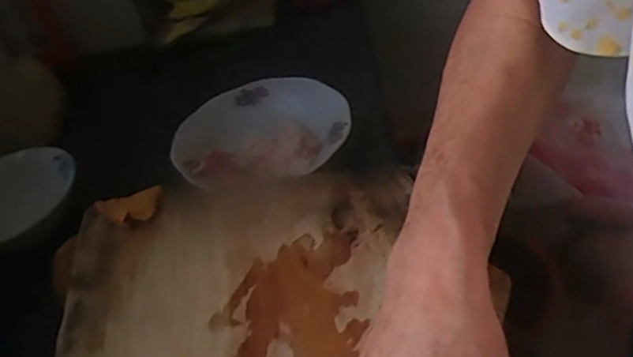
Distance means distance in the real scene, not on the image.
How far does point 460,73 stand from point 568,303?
0.869 metres

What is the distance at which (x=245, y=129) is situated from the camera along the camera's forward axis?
631mm

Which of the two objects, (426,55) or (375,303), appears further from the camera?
(426,55)

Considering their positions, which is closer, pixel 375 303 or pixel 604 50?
pixel 604 50

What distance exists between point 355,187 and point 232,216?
0.370 ft

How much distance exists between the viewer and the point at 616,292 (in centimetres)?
104.0

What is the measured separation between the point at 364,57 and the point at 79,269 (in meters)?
0.700

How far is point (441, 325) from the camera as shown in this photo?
0.224 m

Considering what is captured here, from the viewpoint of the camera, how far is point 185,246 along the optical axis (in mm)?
478

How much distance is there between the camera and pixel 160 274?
45.8 centimetres

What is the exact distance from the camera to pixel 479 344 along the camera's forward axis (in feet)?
0.718

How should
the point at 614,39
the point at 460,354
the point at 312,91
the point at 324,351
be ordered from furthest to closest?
the point at 312,91, the point at 324,351, the point at 614,39, the point at 460,354

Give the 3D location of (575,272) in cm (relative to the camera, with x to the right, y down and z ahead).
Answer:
(46.9, 16.9, 103.4)

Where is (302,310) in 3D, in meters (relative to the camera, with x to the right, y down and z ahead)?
(-0.010, 0.098, 0.424)

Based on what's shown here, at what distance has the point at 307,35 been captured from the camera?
3.141 ft

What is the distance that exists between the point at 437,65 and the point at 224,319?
33.51 inches

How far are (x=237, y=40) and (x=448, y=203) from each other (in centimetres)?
69.0

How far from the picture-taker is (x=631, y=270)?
1.043 metres

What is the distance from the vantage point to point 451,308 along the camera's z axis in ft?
0.745

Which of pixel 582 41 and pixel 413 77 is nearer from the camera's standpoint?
pixel 582 41

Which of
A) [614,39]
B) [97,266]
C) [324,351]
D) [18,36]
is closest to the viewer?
[614,39]

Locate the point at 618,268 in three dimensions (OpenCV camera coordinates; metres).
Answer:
(0.551, 0.165, 1.043)

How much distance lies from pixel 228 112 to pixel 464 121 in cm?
42.0
